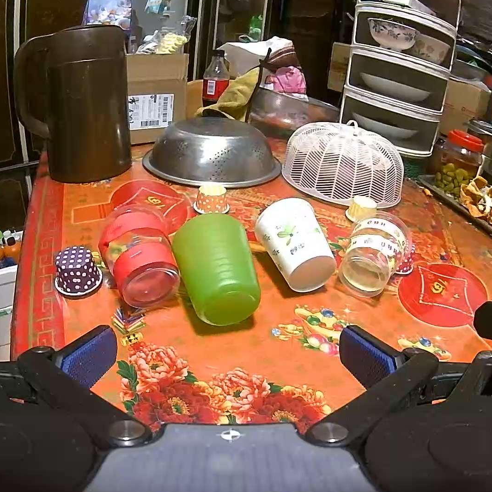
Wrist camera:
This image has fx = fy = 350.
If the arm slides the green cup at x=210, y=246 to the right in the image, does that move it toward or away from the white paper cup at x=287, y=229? toward
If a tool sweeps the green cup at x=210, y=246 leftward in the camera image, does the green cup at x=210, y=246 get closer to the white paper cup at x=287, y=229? no
